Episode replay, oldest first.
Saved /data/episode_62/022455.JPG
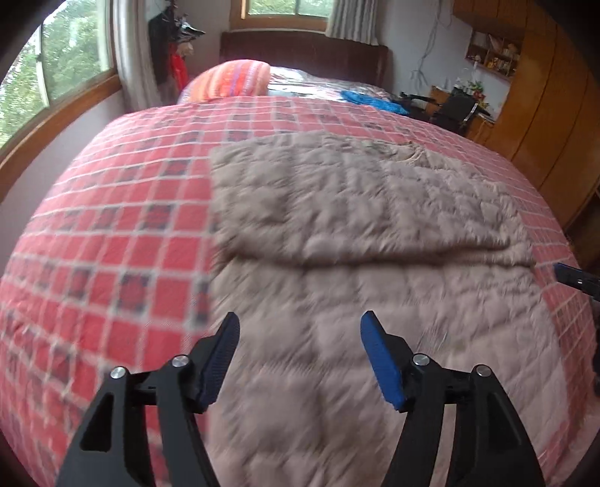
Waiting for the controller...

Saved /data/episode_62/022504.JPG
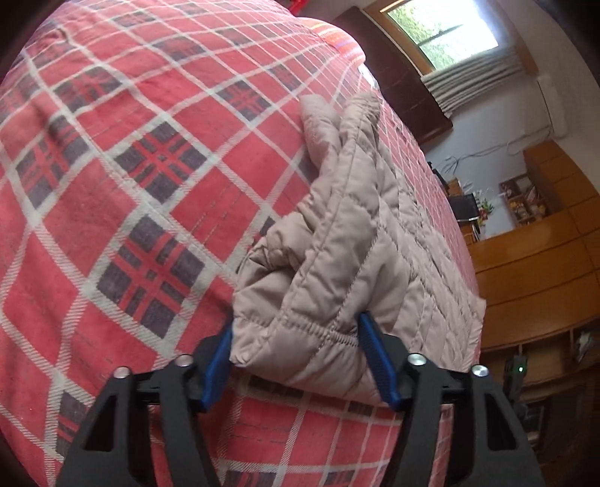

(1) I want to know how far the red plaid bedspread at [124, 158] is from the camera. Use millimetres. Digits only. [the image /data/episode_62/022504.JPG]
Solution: 92
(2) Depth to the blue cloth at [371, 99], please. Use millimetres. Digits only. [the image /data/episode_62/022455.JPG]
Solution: 1386
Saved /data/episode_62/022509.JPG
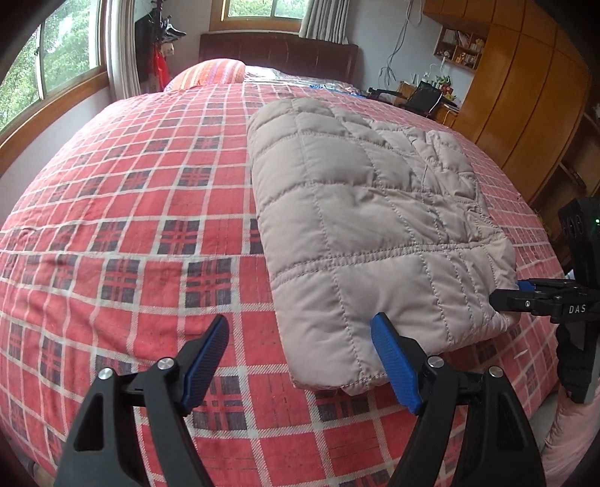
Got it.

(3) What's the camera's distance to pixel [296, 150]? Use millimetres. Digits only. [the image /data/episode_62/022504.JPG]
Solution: 187
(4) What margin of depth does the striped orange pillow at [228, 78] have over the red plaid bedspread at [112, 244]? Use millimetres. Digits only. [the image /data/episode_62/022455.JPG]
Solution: 759
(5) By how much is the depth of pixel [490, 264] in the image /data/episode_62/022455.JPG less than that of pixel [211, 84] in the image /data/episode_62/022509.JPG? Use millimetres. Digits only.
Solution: 339
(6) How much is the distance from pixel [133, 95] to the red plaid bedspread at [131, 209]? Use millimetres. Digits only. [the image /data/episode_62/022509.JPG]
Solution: 1895
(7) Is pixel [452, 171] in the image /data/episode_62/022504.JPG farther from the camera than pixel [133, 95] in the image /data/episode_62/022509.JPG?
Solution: yes
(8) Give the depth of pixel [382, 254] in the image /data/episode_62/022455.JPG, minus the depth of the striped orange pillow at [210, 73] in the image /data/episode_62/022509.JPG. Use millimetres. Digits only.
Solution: -820
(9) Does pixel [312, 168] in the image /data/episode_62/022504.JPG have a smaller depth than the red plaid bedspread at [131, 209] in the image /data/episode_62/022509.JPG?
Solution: yes
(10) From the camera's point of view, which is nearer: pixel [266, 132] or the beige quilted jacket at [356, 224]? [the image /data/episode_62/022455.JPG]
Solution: beige quilted jacket at [356, 224]
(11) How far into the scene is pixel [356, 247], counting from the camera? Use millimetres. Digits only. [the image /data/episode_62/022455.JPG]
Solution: 201
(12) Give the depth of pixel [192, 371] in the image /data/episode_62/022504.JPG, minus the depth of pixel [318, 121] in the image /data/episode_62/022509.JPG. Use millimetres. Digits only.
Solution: -141
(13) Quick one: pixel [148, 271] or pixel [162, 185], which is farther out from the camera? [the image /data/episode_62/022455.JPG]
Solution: pixel [162, 185]
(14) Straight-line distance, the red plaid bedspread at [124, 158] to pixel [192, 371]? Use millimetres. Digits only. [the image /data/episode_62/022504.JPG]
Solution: 115
